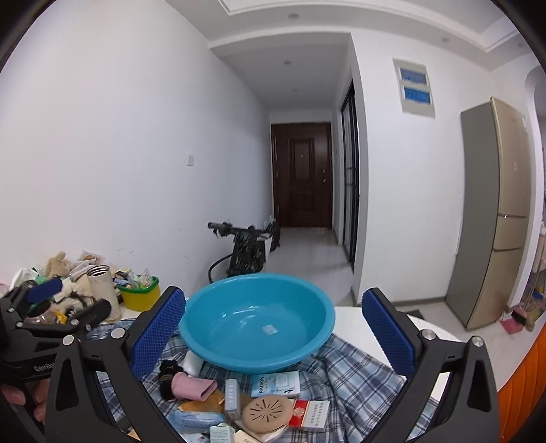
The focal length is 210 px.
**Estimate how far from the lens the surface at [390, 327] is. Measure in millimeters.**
72 millimeters

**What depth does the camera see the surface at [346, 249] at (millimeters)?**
2899 millimeters

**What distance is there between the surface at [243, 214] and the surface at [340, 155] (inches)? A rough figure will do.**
72 inches

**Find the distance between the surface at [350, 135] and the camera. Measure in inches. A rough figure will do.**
92 inches

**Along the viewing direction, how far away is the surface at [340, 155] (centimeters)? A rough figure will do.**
305 centimeters

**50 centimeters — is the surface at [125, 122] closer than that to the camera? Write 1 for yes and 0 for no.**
0

